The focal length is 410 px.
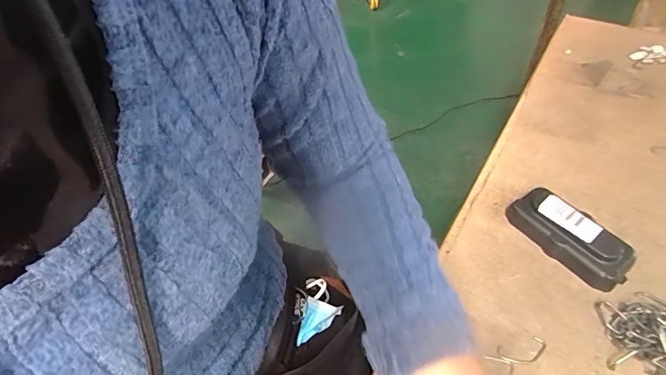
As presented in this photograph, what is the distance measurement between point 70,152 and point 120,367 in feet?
0.274

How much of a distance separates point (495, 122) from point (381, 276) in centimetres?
148.9

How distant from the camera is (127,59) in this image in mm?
137

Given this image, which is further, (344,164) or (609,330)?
(609,330)

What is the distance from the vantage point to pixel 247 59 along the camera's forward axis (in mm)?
177

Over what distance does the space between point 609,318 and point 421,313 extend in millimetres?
206

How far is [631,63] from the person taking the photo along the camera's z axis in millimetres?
561

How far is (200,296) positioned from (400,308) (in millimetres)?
129

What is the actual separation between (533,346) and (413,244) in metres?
0.155

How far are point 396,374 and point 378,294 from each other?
0.047 m

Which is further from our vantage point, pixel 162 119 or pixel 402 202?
pixel 402 202

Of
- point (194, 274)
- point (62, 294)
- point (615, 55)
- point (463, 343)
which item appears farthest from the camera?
point (615, 55)

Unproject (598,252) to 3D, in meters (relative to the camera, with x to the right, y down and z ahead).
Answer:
(0.230, 0.057, 0.359)

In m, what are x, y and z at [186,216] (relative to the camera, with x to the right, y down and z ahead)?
(-0.056, 0.011, 0.157)

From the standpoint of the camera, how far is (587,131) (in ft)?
1.618

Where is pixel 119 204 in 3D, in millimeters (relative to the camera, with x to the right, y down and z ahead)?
(-68, 6, 132)

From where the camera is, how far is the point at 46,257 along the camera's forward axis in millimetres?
135

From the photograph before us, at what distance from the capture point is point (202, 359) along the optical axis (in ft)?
0.864

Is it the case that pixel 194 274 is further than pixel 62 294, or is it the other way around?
pixel 194 274

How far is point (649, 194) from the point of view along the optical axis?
1.391 ft

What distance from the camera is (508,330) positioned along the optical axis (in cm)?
34.7

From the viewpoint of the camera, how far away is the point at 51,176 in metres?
0.138

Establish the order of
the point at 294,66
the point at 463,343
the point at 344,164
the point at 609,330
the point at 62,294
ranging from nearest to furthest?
the point at 62,294, the point at 294,66, the point at 463,343, the point at 344,164, the point at 609,330
